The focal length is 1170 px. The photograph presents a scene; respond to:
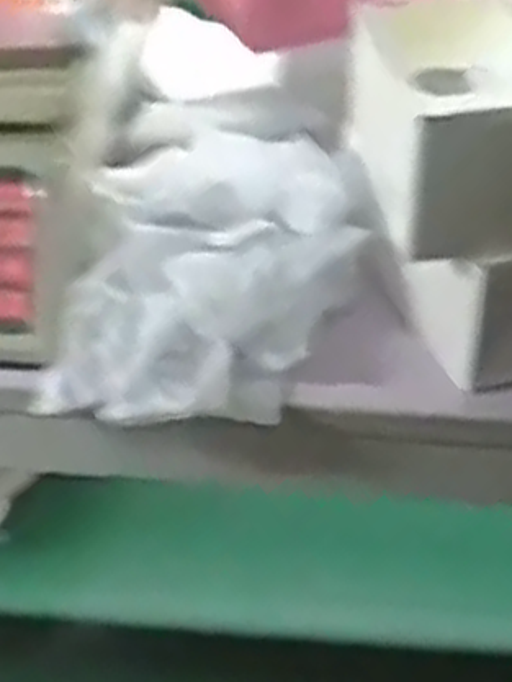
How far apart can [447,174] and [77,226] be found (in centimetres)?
18.4

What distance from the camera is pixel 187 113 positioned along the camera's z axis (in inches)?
24.84

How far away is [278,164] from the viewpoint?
581 millimetres

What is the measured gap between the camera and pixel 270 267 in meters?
0.53

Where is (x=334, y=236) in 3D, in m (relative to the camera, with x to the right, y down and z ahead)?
(0.037, -0.050, 0.556)

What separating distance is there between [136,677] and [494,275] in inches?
22.79

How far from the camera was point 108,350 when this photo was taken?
1.726ft

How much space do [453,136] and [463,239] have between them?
0.05 meters

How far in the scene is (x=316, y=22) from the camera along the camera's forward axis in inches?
25.47

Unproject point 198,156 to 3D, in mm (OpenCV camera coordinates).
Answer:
(-29, -93, 587)

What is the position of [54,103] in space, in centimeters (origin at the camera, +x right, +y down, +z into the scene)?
(-9.2, -10.9, 53.8)

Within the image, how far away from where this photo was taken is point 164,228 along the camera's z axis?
0.55 metres

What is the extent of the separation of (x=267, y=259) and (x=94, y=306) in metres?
0.08

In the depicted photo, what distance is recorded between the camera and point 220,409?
0.51 metres

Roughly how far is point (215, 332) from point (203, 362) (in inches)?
0.56

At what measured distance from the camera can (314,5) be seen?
64.1cm

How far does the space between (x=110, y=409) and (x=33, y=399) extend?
0.128ft

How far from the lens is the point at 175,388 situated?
1.681 feet
